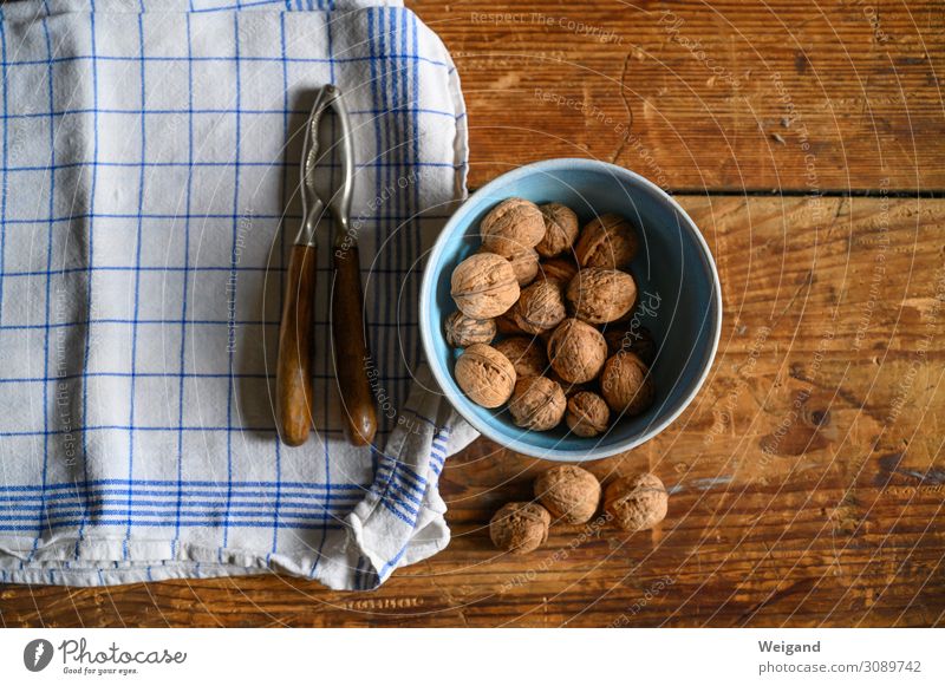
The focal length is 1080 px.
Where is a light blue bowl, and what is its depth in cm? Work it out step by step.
Position in the image: (652, 270)
Opposite edges: (432, 249), (718, 334)
Size in pixels = √((718 − 432)² + (334 − 249)²) = 298 px
Physical size ≈ 16.3 cm
Distance = focal length × physical size / size in pixels = 1080 × 16.3 / 298 = 59.1 cm
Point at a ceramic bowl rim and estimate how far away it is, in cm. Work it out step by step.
Position in the image: (431, 294)
Opposite edges: (542, 159), (590, 459)
Size in pixels = √((590 − 542)² + (459 − 159)²) = 304 px
Physical size ≈ 16.2 cm
Distance = focal length × physical size / size in pixels = 1080 × 16.2 / 304 = 57.6 cm
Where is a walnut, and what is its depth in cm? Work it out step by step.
Position in the image: (601, 294)
Opposite edges: (568, 296), (636, 292)
Size in pixels = √((636 − 568)² + (296 − 292)²) = 68 px
Physical size ≈ 3.7 cm
Distance = focal length × physical size / size in pixels = 1080 × 3.7 / 68 = 58.8 cm
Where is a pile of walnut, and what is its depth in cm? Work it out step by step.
Position in the image: (551, 319)
Opposite edges: (517, 198), (584, 435)
Size in pixels = √((584 − 517)² + (435 − 198)²) = 246 px
Physical size ≈ 13.5 cm
Distance = focal length × physical size / size in pixels = 1080 × 13.5 / 246 = 59.3 cm
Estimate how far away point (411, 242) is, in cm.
63.3
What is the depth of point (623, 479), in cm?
63.7
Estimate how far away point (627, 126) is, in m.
0.658
